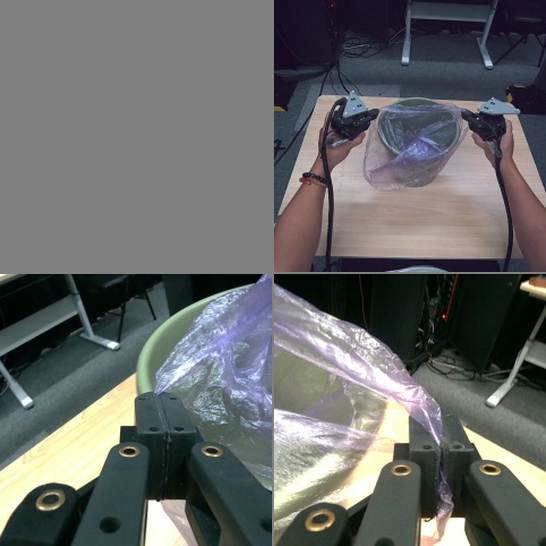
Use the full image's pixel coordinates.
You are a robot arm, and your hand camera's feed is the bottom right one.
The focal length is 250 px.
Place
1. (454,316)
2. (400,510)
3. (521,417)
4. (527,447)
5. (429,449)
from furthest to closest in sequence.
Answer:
1. (454,316)
2. (521,417)
3. (527,447)
4. (429,449)
5. (400,510)

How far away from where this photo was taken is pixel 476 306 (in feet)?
5.388

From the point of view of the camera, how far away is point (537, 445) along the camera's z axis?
4.638ft

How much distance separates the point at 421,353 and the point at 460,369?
0.341m

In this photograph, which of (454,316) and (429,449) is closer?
(429,449)

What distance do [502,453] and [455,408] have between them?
3.884ft

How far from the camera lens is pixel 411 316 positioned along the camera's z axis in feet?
4.766

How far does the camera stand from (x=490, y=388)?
1.819 m

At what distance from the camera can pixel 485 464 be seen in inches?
2.82

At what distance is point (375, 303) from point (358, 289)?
120mm

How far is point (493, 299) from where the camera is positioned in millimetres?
1489

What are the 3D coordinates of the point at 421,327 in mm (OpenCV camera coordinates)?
(84, -574, 1720)

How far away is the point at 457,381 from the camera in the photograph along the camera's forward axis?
5.960 feet

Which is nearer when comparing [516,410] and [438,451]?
[438,451]

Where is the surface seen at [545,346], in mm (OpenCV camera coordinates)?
(921, -436, 1667)

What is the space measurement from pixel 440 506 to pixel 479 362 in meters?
1.739

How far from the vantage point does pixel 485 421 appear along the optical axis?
150.4cm
